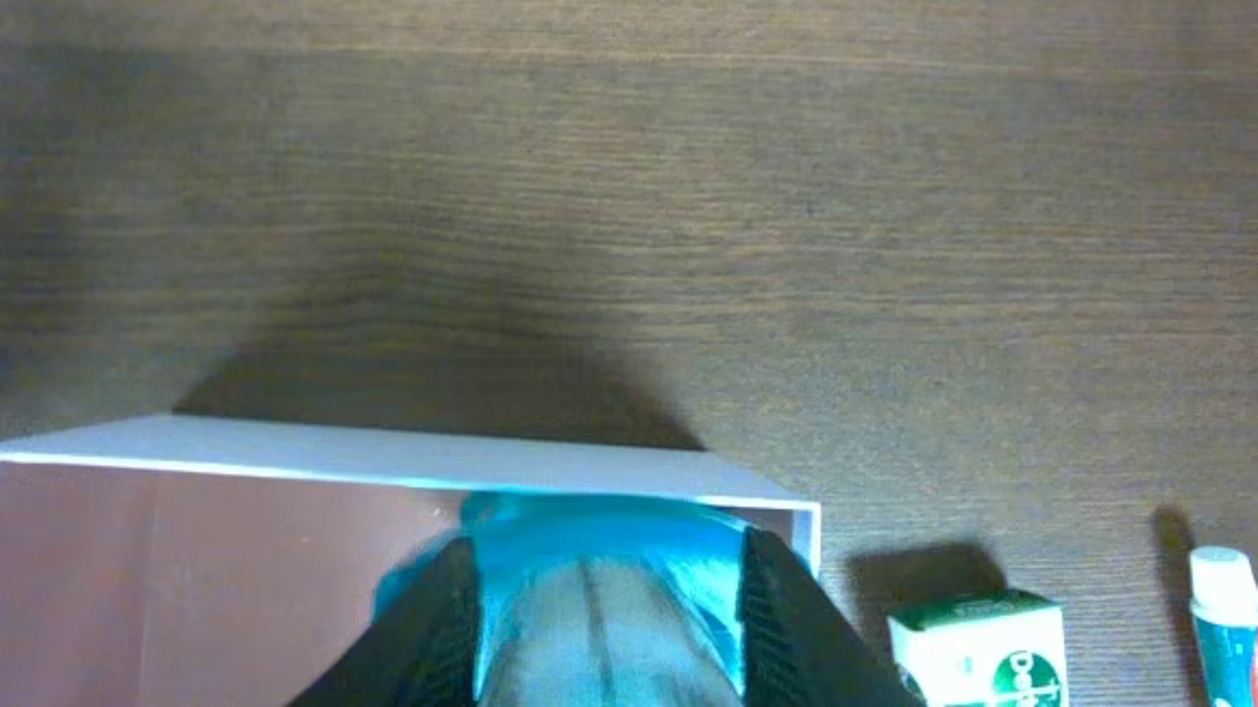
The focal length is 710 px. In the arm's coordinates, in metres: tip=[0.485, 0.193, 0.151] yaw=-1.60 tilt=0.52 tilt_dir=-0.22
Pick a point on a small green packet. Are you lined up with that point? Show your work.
Small green packet: pixel (980, 647)
Going straight down, the gripper lands at: (539, 456)
Offset right in the picture ≈ 0.150 m
Offset up in the picture ≈ -0.066 m
Picture right, in the arm's axes = (cos(yaw), sin(yaw)) = (cos(-1.60), sin(-1.60)) = (-0.029, -1.000)
Picture up, in the arm's axes = (-sin(yaw), cos(yaw)) = (1.000, -0.029)
Move = offset right × picture right + offset up × picture up = 0.150 × (-0.029, -1.000) + (-0.066) × (1.000, -0.029) = (-0.070, -0.148) m
New position = tip + move = (0.485, 0.193) + (-0.070, -0.148) = (0.415, 0.045) m
Distance to move = √((-0.070)² + (-0.148)²) = 0.164 m
Lined up (within 0.02 m)? 0.164 ≥ 0.02, so no
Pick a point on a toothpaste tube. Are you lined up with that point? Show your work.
Toothpaste tube: pixel (1224, 614)
Going straight down, the gripper lands at: (539, 456)
Offset right in the picture ≈ 0.254 m
Offset up in the picture ≈ -0.063 m
Picture right, in the arm's axes = (cos(yaw), sin(yaw)) = (cos(-1.60), sin(-1.60)) = (-0.029, -1.000)
Picture up, in the arm's axes = (-sin(yaw), cos(yaw)) = (1.000, -0.029)
Move = offset right × picture right + offset up × picture up = 0.254 × (-0.029, -1.000) + (-0.063) × (1.000, -0.029) = (-0.070, -0.252) m
New position = tip + move = (0.485, 0.193) + (-0.070, -0.252) = (0.415, -0.059) m
Distance to move = √((-0.070)² + (-0.252)²) = 0.262 m
Lined up (within 0.02 m)? 0.262 ≥ 0.02, so no
